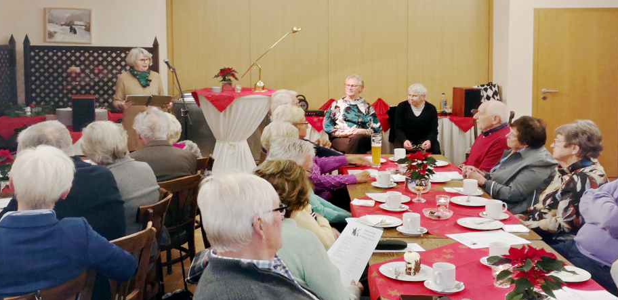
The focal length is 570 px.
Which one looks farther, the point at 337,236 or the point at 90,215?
the point at 337,236

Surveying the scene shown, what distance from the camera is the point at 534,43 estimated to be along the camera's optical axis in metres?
6.89

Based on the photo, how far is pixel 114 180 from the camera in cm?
257

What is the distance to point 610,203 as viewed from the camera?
2488 millimetres

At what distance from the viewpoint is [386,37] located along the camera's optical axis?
7728 millimetres

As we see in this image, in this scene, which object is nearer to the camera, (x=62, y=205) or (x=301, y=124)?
(x=62, y=205)

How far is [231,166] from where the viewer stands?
6.07 meters

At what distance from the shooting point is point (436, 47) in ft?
25.3

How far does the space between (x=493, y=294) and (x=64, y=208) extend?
1759 millimetres

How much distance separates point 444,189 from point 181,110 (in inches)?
173

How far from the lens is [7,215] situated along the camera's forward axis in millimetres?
1840

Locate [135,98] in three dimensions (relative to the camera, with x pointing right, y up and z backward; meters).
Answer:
(-1.78, 0.53, -5.89)

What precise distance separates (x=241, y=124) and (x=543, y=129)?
3366mm

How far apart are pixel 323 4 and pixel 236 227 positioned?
6.65m

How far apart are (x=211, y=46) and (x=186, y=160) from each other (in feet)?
15.2

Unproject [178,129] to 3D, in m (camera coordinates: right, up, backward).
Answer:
(-0.88, 0.14, -3.87)

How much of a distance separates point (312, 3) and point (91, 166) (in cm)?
561

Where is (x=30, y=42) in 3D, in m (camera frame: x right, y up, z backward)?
(-3.33, 1.29, -6.92)

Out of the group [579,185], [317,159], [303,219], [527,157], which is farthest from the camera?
[317,159]

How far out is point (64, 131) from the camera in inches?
106

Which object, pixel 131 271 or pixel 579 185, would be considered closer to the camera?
pixel 131 271

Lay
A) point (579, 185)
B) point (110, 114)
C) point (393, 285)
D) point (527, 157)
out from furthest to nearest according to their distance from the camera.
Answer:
1. point (110, 114)
2. point (527, 157)
3. point (579, 185)
4. point (393, 285)

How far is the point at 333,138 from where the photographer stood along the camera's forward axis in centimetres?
644
